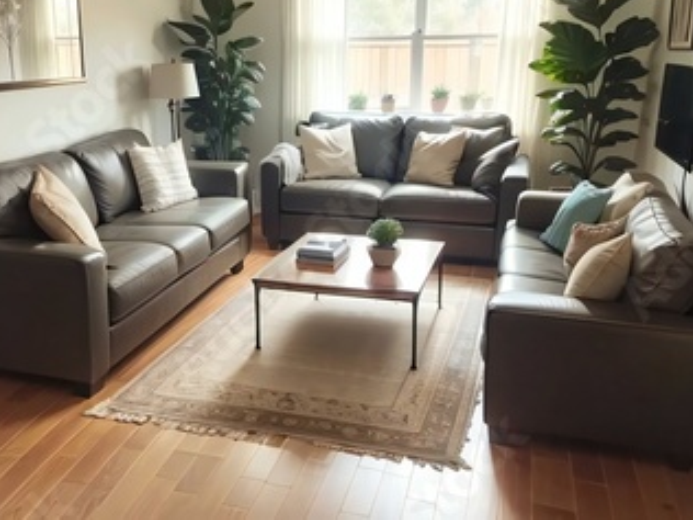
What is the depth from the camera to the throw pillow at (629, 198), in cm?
318.6
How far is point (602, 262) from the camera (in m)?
2.47
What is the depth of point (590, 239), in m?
3.01
